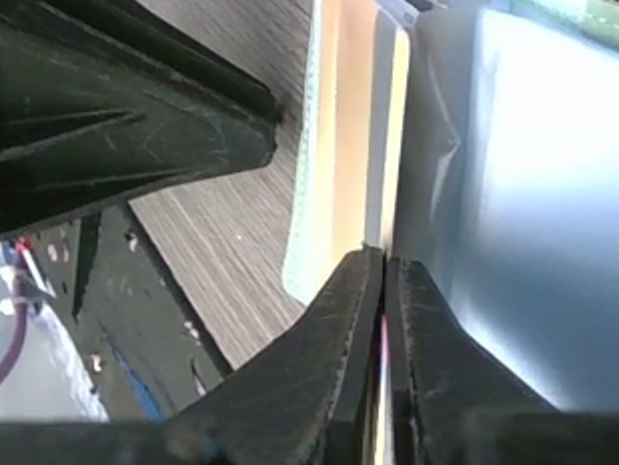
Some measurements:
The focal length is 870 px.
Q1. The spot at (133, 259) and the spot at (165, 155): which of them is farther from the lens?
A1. The spot at (133, 259)

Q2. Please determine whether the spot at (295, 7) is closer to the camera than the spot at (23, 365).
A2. Yes

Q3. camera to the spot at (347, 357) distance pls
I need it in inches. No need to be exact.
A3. Around 4 inches

